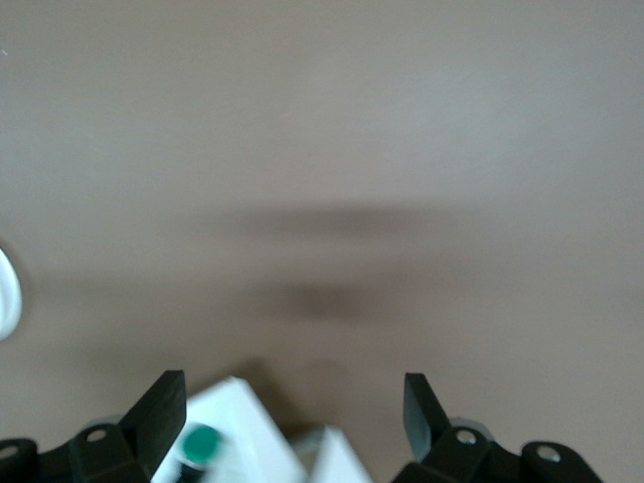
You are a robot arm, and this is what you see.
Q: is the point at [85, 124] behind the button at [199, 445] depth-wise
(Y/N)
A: Y
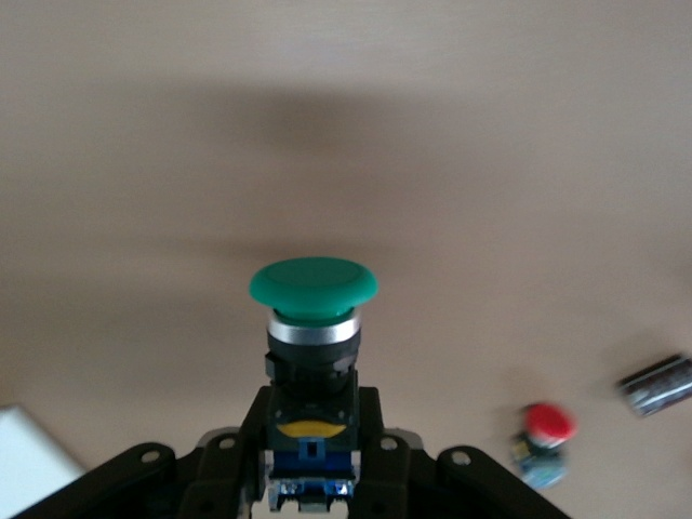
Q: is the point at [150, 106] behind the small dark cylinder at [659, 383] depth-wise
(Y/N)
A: N
